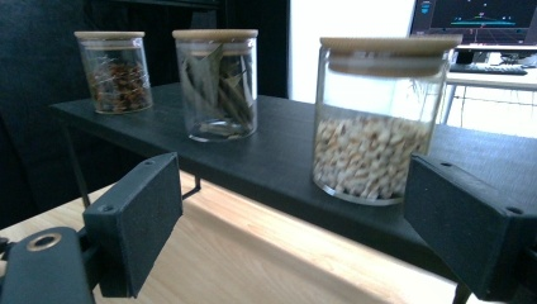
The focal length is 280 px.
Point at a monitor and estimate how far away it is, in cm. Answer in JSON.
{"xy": [494, 23], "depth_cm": 138.7}
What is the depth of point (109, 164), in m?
1.31
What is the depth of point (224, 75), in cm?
21.0
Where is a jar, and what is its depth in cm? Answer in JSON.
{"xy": [381, 80], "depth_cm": 12.2}
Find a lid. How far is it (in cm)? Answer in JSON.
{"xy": [221, 34], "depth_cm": 19.6}
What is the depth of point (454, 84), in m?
1.28
